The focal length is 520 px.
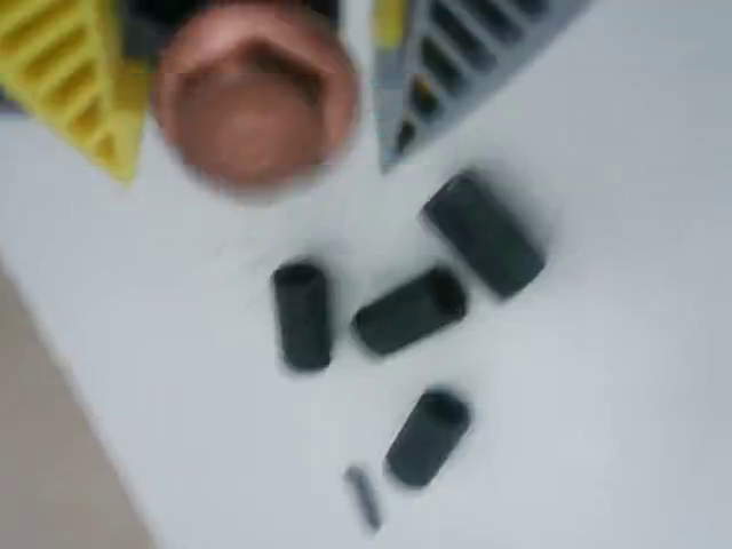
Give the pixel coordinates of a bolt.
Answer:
(253, 109)

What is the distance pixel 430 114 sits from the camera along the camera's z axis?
9.3cm
